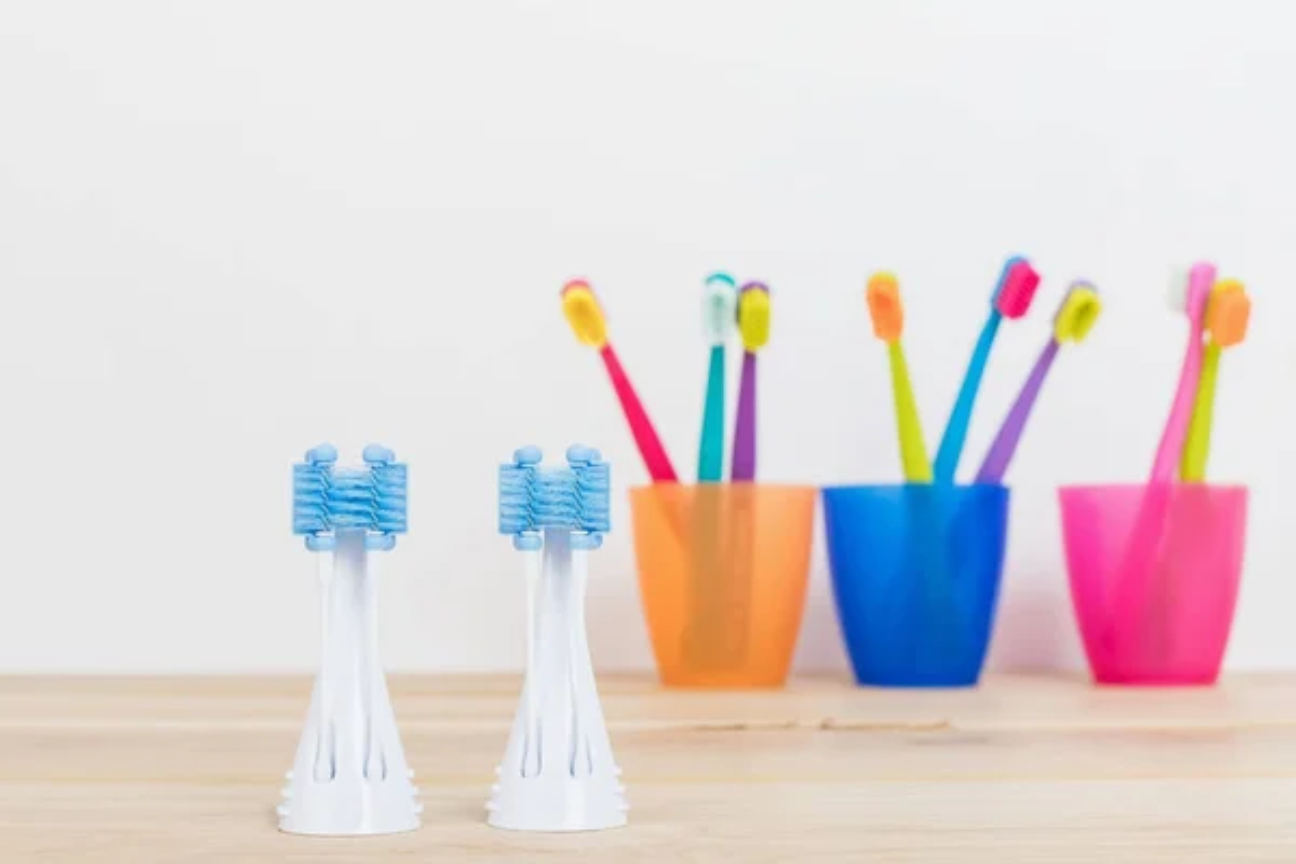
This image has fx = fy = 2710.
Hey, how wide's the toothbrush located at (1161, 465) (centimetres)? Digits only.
1.1
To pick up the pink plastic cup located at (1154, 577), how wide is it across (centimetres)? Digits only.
8.5
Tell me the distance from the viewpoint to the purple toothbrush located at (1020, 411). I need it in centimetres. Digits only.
118.0
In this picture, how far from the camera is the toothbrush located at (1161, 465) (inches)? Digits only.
45.5
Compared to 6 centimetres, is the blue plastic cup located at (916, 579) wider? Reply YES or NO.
YES
